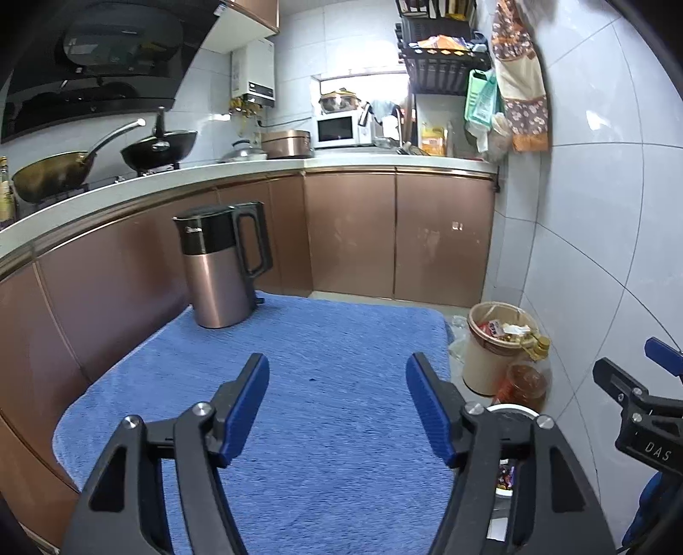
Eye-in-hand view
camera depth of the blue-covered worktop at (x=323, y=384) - 0.365 meters
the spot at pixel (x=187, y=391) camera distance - 0.342 meters
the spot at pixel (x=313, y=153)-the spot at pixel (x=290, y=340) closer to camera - the spot at pixel (x=290, y=340)
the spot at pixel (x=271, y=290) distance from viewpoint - 1.076 meters
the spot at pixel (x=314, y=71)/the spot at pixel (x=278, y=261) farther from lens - the spot at pixel (x=314, y=71)
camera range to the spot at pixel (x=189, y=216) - 0.431 meters
